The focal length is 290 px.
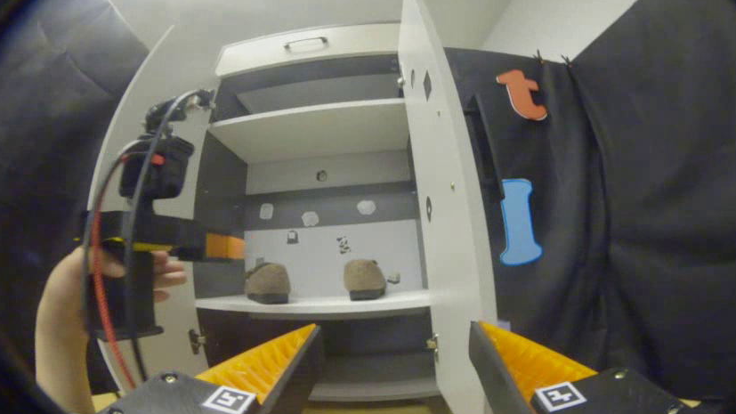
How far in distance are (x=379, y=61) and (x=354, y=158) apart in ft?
1.088

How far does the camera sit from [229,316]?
60.1cm

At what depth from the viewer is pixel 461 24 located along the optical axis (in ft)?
6.232

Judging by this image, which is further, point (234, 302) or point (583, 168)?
point (583, 168)

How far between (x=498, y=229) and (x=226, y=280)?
2.677 feet

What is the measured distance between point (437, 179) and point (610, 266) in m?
0.971

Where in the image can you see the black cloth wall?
(670, 221)

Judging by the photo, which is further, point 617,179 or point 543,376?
point 617,179

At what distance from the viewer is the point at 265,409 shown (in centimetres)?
6.7

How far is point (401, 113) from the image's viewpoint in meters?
0.623

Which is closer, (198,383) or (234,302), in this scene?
(198,383)

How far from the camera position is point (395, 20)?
646 millimetres

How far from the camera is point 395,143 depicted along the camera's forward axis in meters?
0.792

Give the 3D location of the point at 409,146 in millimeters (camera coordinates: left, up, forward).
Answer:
(-116, 194, 783)

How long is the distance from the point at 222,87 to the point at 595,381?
853 mm

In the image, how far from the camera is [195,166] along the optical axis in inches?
21.20

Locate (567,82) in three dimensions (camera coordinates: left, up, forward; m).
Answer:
(-0.890, 0.657, 0.953)

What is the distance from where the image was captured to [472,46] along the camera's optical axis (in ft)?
7.146
